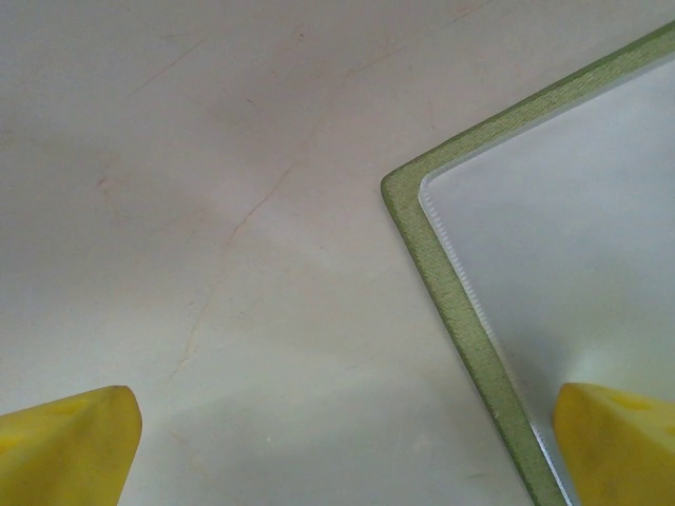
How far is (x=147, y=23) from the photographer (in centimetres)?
11.2

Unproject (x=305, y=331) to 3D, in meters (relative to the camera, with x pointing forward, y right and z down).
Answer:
(0.111, -0.009, 0.021)

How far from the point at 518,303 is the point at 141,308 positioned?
104mm

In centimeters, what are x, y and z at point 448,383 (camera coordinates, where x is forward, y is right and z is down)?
(10.3, 2.8, 3.3)

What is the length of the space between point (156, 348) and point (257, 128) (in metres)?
0.071

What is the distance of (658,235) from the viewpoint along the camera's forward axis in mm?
88

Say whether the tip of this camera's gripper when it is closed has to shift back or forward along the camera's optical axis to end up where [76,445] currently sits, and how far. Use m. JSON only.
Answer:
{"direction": "back", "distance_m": 0.018}

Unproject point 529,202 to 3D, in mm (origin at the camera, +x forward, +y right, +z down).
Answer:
(94, 44, -11)

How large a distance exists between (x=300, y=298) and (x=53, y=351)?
88 mm

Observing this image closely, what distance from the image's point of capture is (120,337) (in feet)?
0.414

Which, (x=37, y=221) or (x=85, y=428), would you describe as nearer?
(x=85, y=428)

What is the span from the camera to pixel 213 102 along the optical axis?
4.33 inches

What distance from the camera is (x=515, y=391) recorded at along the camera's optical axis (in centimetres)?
9.9

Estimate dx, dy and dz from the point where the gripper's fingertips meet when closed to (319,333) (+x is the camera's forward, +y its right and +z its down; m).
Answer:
(0.016, -0.007, -0.013)

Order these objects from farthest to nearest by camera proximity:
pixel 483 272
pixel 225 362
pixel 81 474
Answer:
pixel 225 362 > pixel 483 272 > pixel 81 474

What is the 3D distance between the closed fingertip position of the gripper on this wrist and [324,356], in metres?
0.019

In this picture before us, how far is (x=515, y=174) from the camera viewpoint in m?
0.094

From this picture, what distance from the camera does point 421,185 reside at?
0.325 feet

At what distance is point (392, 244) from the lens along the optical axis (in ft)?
0.336

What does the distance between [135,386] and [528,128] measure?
130 mm

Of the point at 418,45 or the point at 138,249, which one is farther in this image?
the point at 138,249

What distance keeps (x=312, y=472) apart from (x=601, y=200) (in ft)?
0.331

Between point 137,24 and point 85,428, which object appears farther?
point 137,24

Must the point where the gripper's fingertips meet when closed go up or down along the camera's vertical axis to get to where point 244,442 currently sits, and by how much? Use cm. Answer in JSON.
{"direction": "down", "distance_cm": 2.0}

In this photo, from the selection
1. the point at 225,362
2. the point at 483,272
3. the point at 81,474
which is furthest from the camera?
the point at 225,362

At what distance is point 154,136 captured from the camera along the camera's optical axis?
11.5 centimetres

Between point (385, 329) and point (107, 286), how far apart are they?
0.279 feet
